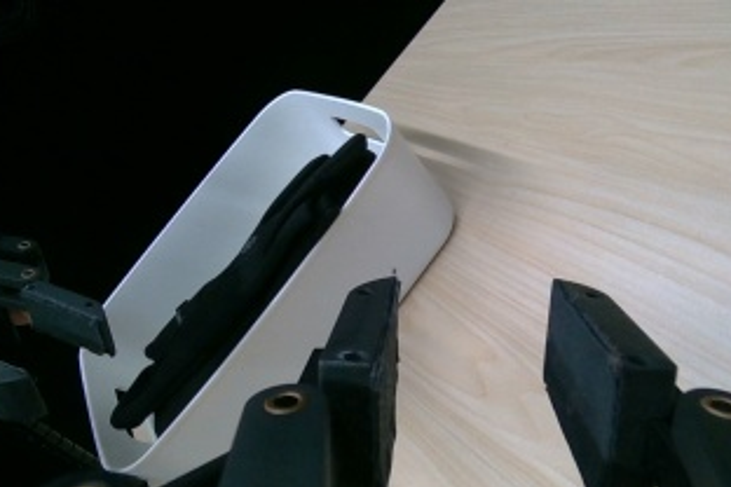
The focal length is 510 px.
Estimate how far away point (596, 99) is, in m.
0.36
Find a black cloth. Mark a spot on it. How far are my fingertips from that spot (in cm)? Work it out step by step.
Where the fingertips would meet: at (463, 310), depth: about 11.2 cm
Black cloth: at (268, 256), depth: about 28.6 cm
Ahead = object depth - fingertip depth = 28.6 - 11.2 = 17.4 cm
Right of the fingertips: about -9.6 cm
Down from the fingertips: about -2.0 cm
Straight-line distance = sqrt(ahead^2 + right^2 + down^2) = sqrt(17.4^2 + (-9.6)^2 + (-2.0)^2) = 20.0 cm
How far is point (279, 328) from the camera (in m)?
0.29
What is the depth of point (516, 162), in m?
0.37
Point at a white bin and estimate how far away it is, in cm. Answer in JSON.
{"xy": [408, 204], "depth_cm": 32.6}
